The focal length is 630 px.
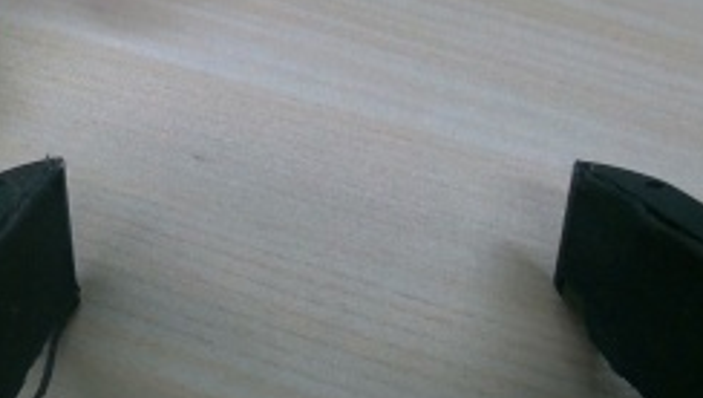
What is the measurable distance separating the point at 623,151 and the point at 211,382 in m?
0.085

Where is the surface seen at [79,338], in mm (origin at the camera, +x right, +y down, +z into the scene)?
(-43, 22, 96)

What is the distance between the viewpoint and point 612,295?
3.28 inches

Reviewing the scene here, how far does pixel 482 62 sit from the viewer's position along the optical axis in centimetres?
12.9

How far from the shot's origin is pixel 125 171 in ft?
0.358

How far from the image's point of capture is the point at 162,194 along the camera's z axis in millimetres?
108

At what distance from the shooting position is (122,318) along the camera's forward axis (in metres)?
0.098

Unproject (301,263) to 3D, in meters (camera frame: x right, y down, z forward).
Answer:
(-0.009, 0.011, 0.106)

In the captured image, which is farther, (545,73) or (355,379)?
(545,73)

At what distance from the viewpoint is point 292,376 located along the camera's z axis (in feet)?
0.323

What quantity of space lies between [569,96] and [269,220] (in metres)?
0.064

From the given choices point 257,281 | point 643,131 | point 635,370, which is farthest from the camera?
point 643,131

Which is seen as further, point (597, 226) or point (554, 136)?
point (554, 136)

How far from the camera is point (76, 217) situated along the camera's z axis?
10.5cm

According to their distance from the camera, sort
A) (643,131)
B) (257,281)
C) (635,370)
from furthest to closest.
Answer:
1. (643,131)
2. (257,281)
3. (635,370)

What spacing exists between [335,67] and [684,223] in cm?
7.0

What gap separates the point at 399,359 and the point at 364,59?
0.191ft

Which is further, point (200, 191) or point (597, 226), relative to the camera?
point (200, 191)

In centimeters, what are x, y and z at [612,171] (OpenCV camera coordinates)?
(3.3, -0.4, 8.6)

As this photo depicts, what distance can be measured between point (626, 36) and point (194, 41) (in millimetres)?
89

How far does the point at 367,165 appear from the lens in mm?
116

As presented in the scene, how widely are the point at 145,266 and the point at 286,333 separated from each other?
2.6cm

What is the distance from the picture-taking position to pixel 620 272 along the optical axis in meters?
0.081
